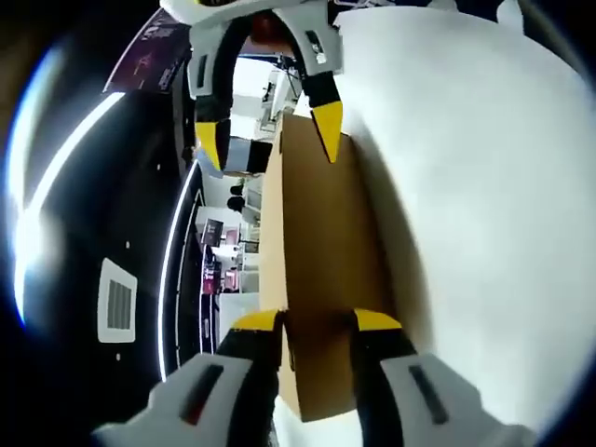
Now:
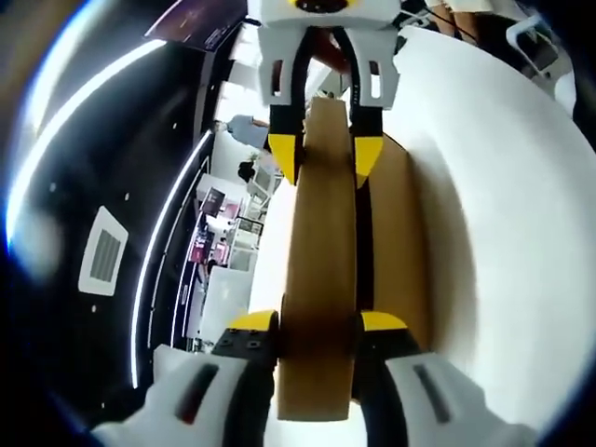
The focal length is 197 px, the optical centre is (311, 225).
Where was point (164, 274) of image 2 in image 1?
[182, 311]
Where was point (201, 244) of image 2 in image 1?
[210, 275]
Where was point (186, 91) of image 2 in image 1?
[162, 131]
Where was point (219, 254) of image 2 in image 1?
[230, 281]
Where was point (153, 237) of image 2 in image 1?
[162, 278]
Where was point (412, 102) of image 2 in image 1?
[348, 85]
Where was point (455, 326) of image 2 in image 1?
[425, 317]
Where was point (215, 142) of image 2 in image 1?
[203, 173]
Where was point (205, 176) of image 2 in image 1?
[201, 209]
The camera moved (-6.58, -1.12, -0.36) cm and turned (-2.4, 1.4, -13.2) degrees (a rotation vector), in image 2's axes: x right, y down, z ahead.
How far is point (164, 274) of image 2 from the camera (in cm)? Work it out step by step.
In image 1: (182, 311)
Lens distortion: too large to triangulate
Depth: about 419.1 cm
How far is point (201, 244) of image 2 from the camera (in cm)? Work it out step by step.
In image 1: (210, 275)
Lens distortion: too large to triangulate
Depth: about 320.7 cm
